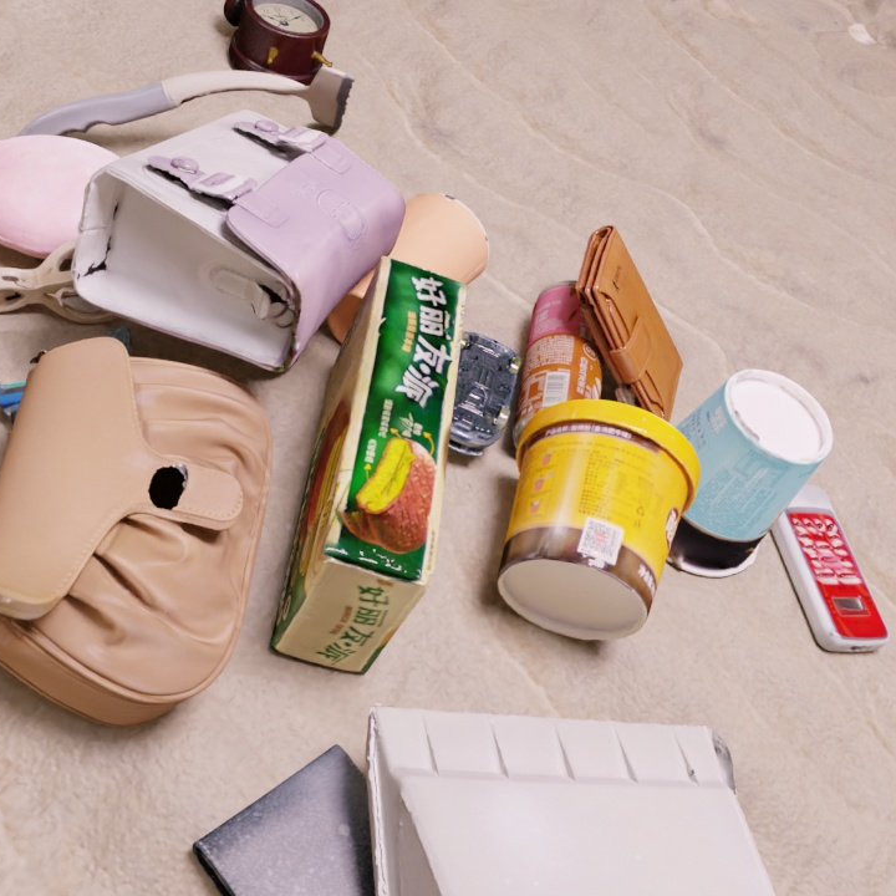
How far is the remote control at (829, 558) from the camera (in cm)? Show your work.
Edge pixels: (800, 490), (871, 651)
Real size across the line of sight ≈ 12.8 cm
Size in pixels = √((871 - 800)² + (651 - 490)²) = 176 px
Focal length ≈ 1140 px
Depth = focal length × real size / size in pixels = 1140 × 12.8 / 176 = 82.9 cm
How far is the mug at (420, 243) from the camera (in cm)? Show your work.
Edge pixels: (326, 318), (488, 244)
Real size across the line of sight ≈ 13.0 cm
Size in pixels = √((488 - 326)² + (318 - 244)²) = 178 px
Depth = focal length × real size / size in pixels = 1140 × 13.0 / 178 = 83.3 cm
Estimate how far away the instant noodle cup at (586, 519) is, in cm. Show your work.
Edge pixels: (625, 403), (555, 633)
Real size across the line of sight ≈ 15.1 cm
Size in pixels = √((625 - 555)² + (633 - 403)²) = 240 px
Depth = focal length × real size / size in pixels = 1140 × 15.1 / 240 = 71.7 cm
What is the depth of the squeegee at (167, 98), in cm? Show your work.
Edge pixels: (34, 119), (343, 115)
Real size across the line of sight ≈ 22.8 cm
Size in pixels = √((343 - 34)² + (119 - 115)²) = 309 px
Depth = focal length × real size / size in pixels = 1140 × 22.8 / 309 = 84.1 cm
